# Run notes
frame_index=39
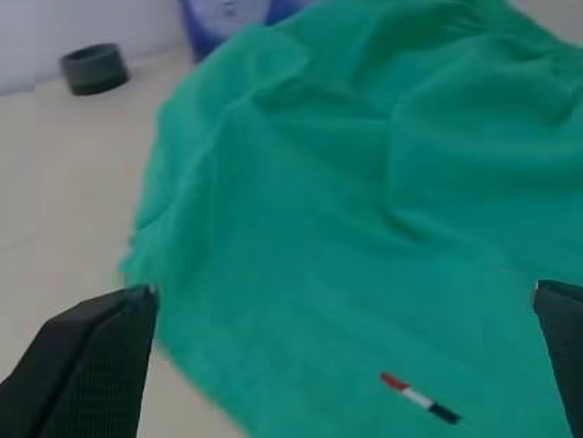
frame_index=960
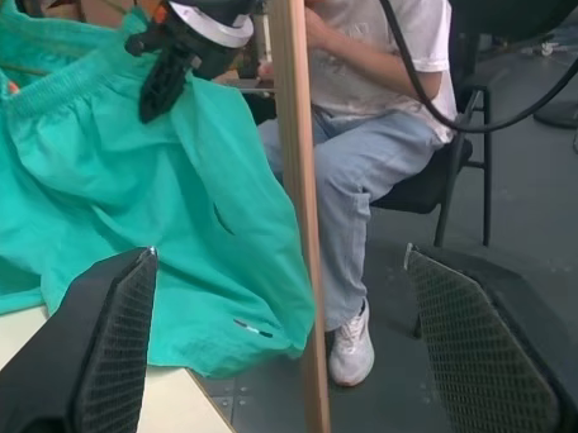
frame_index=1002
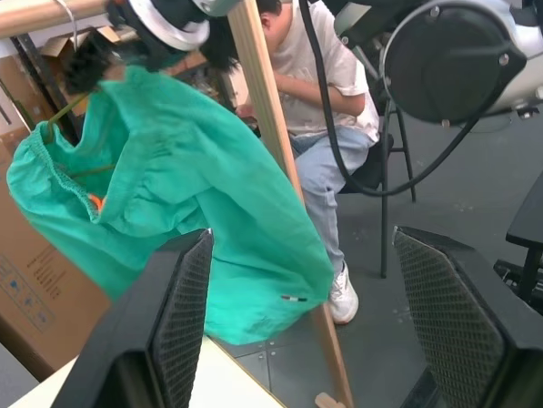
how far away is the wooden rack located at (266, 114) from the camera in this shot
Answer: 47.2cm
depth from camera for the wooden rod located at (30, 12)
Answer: 32.4cm
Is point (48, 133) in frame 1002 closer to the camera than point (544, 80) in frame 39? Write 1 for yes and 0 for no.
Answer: 0
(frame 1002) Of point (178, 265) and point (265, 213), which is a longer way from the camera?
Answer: Point (265, 213)
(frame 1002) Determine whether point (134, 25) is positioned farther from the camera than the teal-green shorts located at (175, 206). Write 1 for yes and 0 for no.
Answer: 0
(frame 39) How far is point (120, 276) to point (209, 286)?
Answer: 6.4cm
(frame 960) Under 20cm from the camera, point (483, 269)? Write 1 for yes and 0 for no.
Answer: 1
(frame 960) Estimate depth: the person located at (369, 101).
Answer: 127.5cm
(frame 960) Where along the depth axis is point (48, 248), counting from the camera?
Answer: 38.4cm
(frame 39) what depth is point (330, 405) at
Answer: 18.2cm
